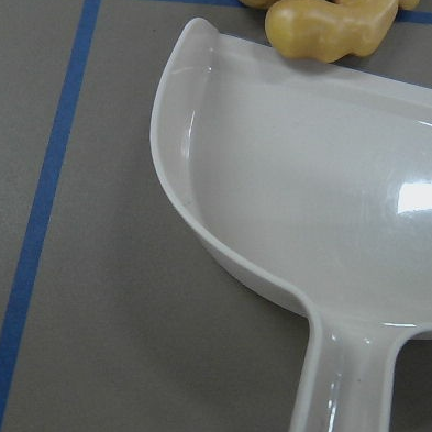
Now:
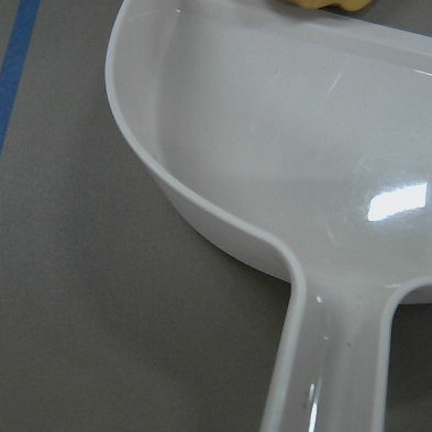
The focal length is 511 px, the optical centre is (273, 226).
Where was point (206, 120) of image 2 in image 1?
[234, 168]
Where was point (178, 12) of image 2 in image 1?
[210, 69]
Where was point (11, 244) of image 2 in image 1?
[64, 280]
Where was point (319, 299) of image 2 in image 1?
[333, 338]
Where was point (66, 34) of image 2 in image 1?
[111, 89]
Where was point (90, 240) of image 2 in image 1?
[132, 276]
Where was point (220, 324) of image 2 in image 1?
[245, 354]
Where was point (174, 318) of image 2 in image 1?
[205, 348]
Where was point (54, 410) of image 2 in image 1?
[101, 428]
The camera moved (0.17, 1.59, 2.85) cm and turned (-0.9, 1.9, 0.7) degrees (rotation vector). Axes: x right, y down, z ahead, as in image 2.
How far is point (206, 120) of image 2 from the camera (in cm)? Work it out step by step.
Same point in image 1: (234, 168)
Lens distortion: small
With the camera's turn undone = (234, 168) rotated by (0.9, -1.9, -0.7) degrees = (216, 160)
Parallax in y = 160 - 120 = 40 px
Pixels from centre = 160 - 226 = -66 px
Depth = (focal length · move down - pixels from centre · move ahead) / parallax = (511 · 1.59 - (-66) · 2.85) / 40 = (812.49 - (-188.1)) / 40 = 1000.59 / 40 = 25.0 cm
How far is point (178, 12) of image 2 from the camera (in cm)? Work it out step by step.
Same point in image 1: (210, 69)
Lens distortion: small
With the camera's turn undone = (210, 69) rotated by (0.9, -1.9, -0.7) degrees = (190, 60)
Parallax in y = 60 - 12 = 48 px
Pixels from centre = 60 - 226 = -166 px
Depth = (focal length · move down - pixels from centre · move ahead) / parallax = (511 · 1.59 - (-166) · 2.85) / 48 = (812.49 - (-473.1)) / 48 = 1285.59 / 48 = 26.8 cm
